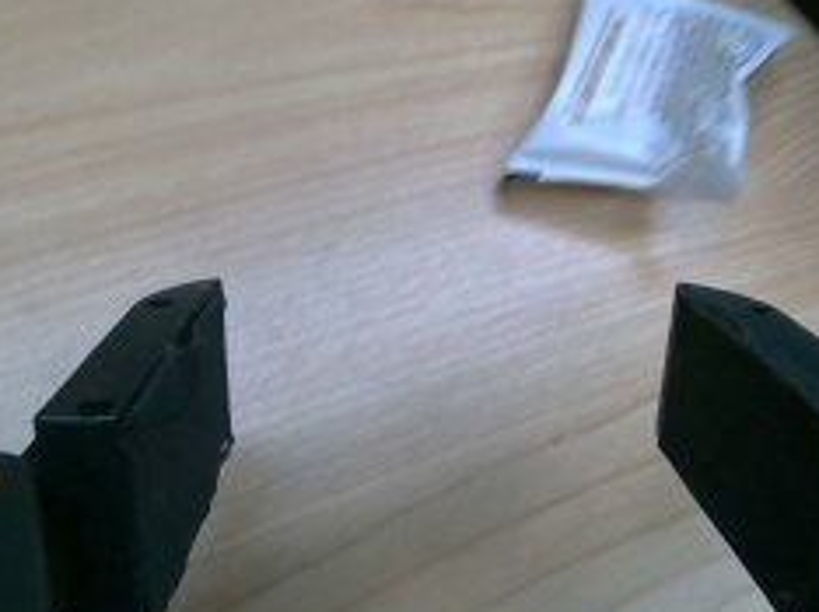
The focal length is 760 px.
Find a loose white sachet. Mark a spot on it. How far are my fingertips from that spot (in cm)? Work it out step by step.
Where the fingertips would meet: pixel (440, 337), depth ≈ 11.2 cm
Loose white sachet: pixel (645, 85), depth ≈ 15.0 cm
Ahead = object depth - fingertip depth = 15.0 - 11.2 = 3.8 cm
Right of the fingertips ≈ 4.5 cm
Down from the fingertips ≈ -4.8 cm
Distance = sqrt(ahead^2 + right^2 + down^2) = sqrt(3.8^2 + 4.5^2 + (-4.8)^2) = 7.6 cm
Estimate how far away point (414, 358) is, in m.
0.13
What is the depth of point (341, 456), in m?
0.12
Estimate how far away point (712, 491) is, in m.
0.09
